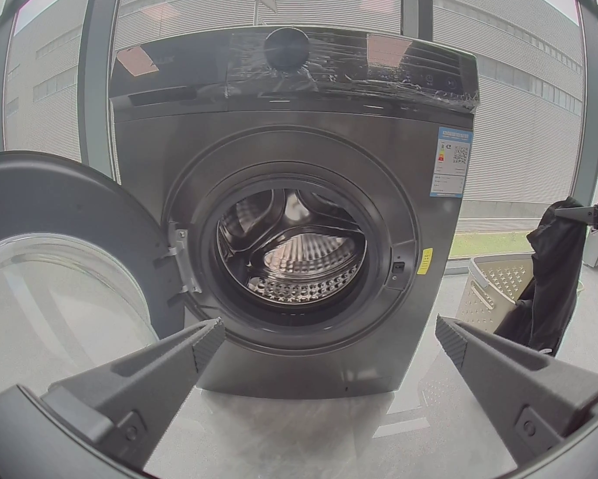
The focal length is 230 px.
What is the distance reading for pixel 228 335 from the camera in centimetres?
47.6

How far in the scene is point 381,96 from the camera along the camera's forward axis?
0.25 metres

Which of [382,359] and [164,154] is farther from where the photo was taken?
[382,359]

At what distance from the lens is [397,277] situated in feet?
1.29

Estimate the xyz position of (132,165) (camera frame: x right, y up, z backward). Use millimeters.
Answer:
(-282, 112, -319)

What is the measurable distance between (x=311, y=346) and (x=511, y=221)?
140.6 cm

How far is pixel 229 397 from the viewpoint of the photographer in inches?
23.60

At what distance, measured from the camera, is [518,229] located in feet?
3.42

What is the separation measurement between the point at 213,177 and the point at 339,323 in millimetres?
357

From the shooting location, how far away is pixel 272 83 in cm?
25.1

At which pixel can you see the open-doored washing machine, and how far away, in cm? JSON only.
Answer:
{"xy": [300, 135], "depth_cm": 29.0}

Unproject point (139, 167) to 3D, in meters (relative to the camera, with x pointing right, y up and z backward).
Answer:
(-0.265, 0.109, -0.321)

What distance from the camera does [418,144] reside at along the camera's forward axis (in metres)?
0.28

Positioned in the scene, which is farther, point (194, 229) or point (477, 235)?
point (477, 235)

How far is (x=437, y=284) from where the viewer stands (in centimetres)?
39.6

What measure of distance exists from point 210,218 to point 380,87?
1.053 ft

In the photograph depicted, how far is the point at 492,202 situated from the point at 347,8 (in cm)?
123.4
